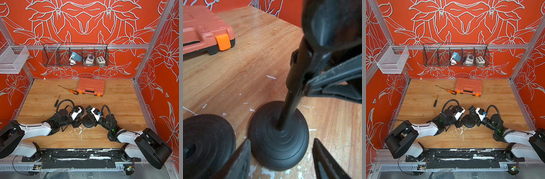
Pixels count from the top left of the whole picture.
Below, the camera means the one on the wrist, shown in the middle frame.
In this photo, of point column 254, row 167 and point column 318, row 107, the one closer to the camera is point column 254, row 167.
The 3D distance between point column 318, row 107 and point column 348, row 145 comes to 8.9 centimetres.
In camera coordinates, point column 186, row 150 has a depth of 15.4 centimetres.
Straight-line distance, point column 186, row 150 to point column 192, row 132: 2.3 centimetres.
